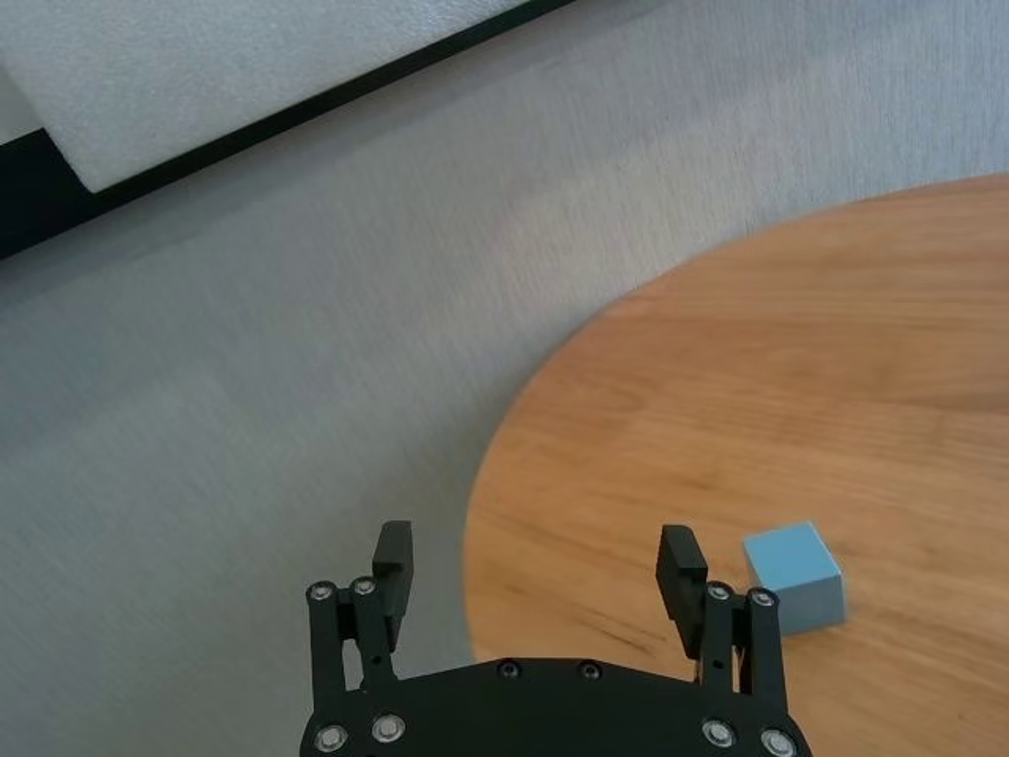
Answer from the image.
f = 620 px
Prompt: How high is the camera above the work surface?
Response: It's 0.253 m up.

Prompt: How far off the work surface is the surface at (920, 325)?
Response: Its height is 0.000 m.

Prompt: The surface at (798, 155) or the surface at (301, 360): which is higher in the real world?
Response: The surface at (301, 360) is higher.

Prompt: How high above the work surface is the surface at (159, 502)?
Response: It's 0.034 m up.

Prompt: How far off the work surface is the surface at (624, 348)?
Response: It's 0.000 m up.

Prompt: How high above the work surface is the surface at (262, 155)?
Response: Its height is 0.230 m.

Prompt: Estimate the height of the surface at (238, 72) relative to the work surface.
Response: It's 0.279 m up.

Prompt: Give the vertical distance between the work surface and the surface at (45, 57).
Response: Its height is 0.322 m.

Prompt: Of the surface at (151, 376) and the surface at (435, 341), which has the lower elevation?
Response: The surface at (435, 341) is lower.

